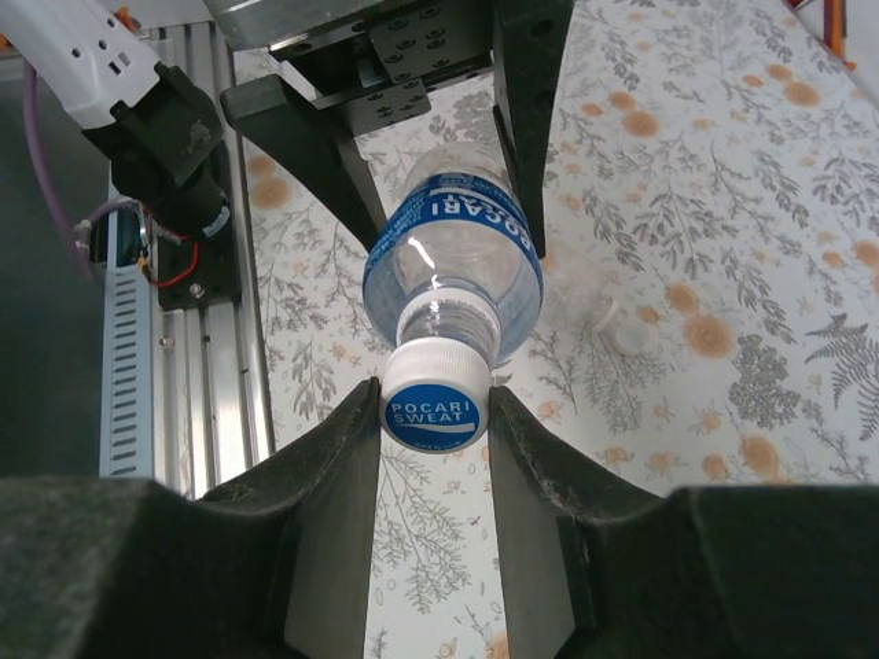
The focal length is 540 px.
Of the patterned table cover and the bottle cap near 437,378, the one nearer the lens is the bottle cap.
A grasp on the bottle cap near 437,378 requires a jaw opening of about 26 mm.
